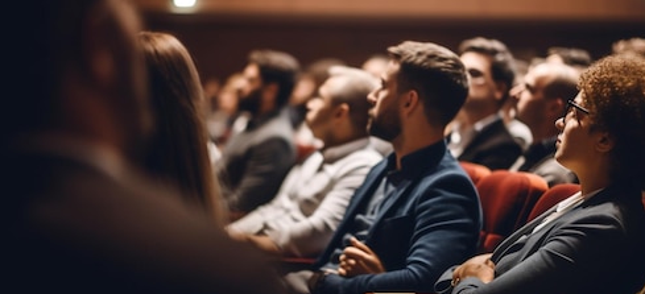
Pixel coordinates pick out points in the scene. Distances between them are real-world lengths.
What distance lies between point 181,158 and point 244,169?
2.64 meters

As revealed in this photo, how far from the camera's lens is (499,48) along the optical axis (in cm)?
353

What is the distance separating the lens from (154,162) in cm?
167

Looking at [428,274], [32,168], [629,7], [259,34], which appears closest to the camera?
[32,168]

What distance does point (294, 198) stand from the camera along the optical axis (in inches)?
147

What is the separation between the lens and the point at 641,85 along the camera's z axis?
1935 millimetres

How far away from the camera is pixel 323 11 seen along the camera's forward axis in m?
8.13

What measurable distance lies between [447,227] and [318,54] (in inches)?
264

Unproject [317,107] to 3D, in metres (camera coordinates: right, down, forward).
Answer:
(-0.02, -0.16, 3.64)

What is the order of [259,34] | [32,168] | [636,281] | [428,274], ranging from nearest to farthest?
1. [32,168]
2. [636,281]
3. [428,274]
4. [259,34]

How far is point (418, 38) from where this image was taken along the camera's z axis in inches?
340

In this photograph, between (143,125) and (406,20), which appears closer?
(143,125)

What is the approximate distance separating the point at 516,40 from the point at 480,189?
6346mm

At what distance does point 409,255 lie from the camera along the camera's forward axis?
7.97 ft

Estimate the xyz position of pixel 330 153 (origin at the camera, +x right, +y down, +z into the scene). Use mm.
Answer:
(30, 24, 3451)

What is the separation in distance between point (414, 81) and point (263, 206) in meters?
1.58

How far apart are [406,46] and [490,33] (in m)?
5.97

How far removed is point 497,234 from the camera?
8.13 ft

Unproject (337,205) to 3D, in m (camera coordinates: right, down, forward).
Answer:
(0.05, 0.20, 3.23)

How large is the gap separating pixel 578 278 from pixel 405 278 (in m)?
0.55

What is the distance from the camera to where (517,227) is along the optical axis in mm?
2417

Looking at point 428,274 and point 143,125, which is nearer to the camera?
point 143,125
